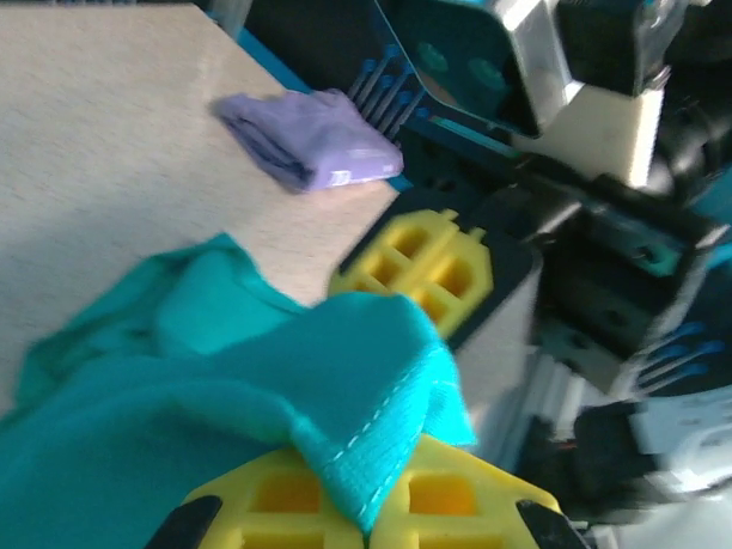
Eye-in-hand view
What is the Euclidean distance between pixel (397, 250) and pixel (701, 290) (cm)? Digits only. 63.0
Distance from camera to pixel (397, 250): does it exceed 6.4 cm? Yes.
Find the depth of pixel (437, 524). (in cm) Digits only. 5.8
Camera-to-pixel (694, 456) range (cm)? Digits only. 34.8
Is pixel (385, 225) less than 6.5 cm from the camera? No.
From where the camera sits, does pixel (701, 290) lie nearer than pixel (490, 502)? No.
Say the depth of pixel (642, 378). (in cm) Digits only. 69.2
I'm wondering how far pixel (694, 456) is from pixel (437, 524). (in cm) Digits only. 39.0
